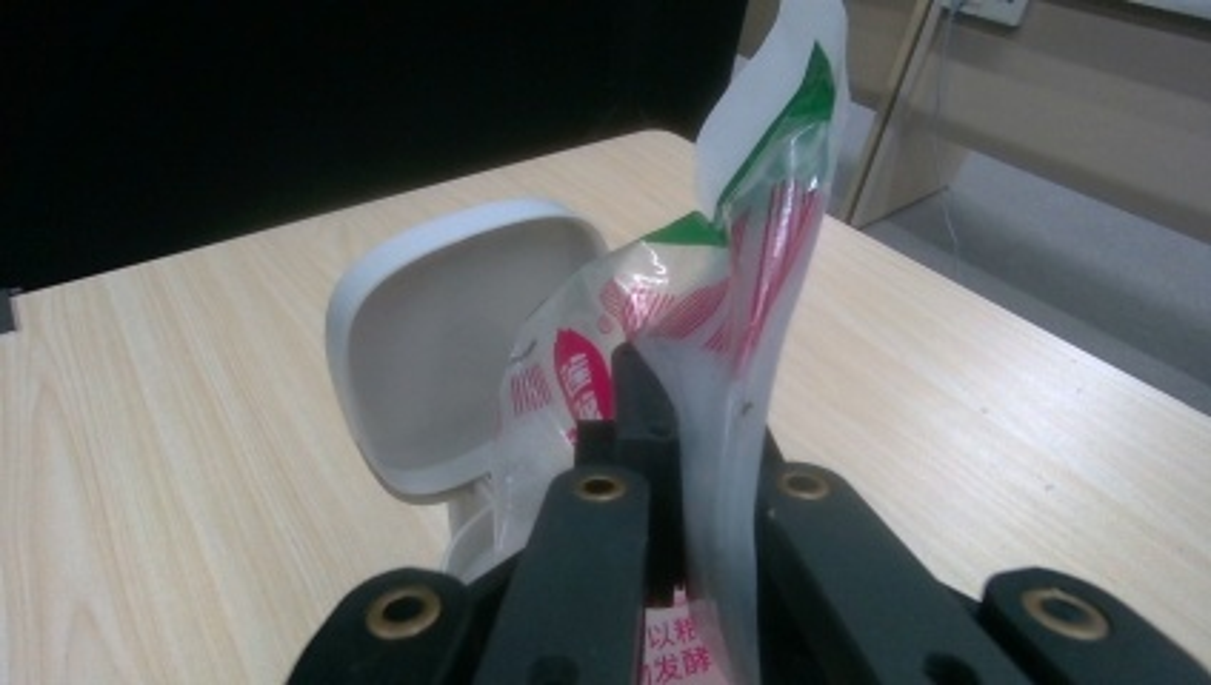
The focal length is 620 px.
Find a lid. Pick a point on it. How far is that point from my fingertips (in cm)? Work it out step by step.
Where the fingertips would meet: at (653, 378), depth: about 11.2 cm
Lid: at (435, 298), depth: about 13.9 cm
Forward = object depth - fingertip depth = 13.9 - 11.2 = 2.7 cm
Right of the fingertips: about -4.7 cm
Down from the fingertips: about -1.6 cm
Distance = sqrt(forward^2 + right^2 + down^2) = sqrt(2.7^2 + (-4.7)^2 + (-1.6)^2) = 5.7 cm
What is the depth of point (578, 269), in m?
0.164
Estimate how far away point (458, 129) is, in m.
0.554
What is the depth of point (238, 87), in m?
0.431
